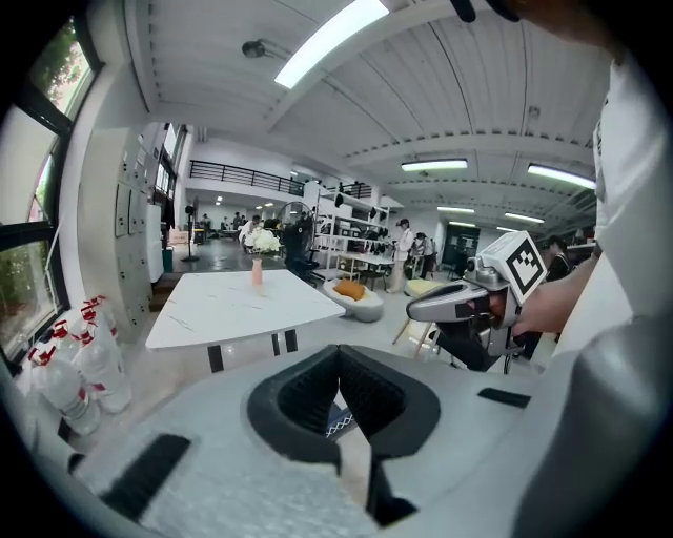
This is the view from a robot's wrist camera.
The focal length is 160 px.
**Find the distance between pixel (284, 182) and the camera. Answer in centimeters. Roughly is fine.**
413 cm

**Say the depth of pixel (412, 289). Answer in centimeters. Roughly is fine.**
125 cm

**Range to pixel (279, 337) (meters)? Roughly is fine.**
1.46 m

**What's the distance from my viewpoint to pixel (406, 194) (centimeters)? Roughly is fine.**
442 cm

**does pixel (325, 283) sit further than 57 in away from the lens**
Yep

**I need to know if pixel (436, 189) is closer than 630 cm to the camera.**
Yep

